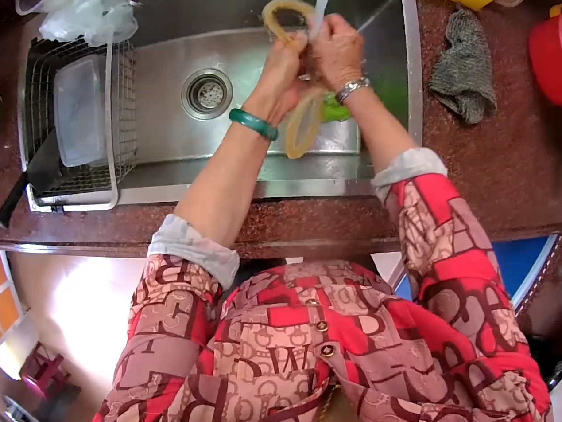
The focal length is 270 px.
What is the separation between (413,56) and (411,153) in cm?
19.2

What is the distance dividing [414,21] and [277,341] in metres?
0.449

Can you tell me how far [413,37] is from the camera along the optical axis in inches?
12.09

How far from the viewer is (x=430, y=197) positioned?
23.5cm

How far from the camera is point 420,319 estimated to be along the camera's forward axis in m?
0.194

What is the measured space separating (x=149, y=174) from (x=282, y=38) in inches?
20.37

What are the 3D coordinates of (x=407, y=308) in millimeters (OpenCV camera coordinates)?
(112, 86, 211)

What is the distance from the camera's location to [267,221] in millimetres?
393

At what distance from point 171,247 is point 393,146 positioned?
25.8cm

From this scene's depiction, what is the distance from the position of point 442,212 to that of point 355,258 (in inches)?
12.93

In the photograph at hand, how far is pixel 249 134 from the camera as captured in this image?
0.940ft

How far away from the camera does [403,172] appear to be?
25.4 centimetres

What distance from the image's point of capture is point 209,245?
0.248 m

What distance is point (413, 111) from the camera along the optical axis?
345mm

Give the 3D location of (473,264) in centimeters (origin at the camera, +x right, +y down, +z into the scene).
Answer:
(16.5, 4.4, 18.7)

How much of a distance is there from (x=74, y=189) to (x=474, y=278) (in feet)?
1.906

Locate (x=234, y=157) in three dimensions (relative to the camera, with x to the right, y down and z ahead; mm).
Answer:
(-48, -55, 275)

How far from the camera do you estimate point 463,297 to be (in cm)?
17.6
